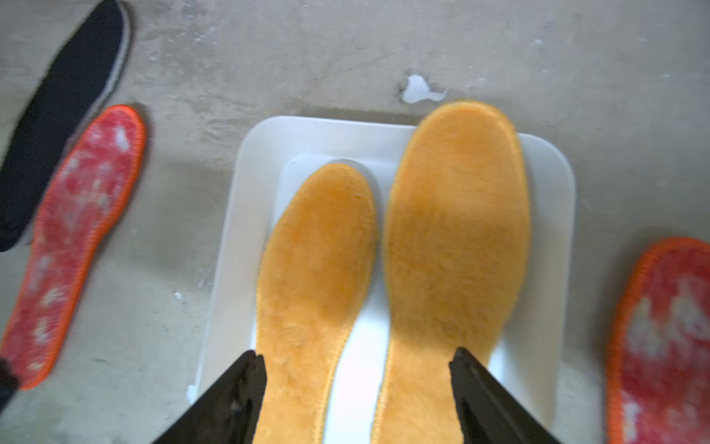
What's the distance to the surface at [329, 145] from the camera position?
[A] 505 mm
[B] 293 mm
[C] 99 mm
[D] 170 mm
[D] 170 mm
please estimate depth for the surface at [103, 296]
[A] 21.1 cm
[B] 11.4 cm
[A] 21.1 cm
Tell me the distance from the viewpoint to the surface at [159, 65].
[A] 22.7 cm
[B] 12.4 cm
[A] 22.7 cm
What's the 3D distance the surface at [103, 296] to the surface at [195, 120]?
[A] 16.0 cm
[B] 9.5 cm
[A] 16.0 cm
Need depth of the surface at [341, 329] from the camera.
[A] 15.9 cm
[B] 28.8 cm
[A] 15.9 cm
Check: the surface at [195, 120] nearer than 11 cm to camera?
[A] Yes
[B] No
[B] No
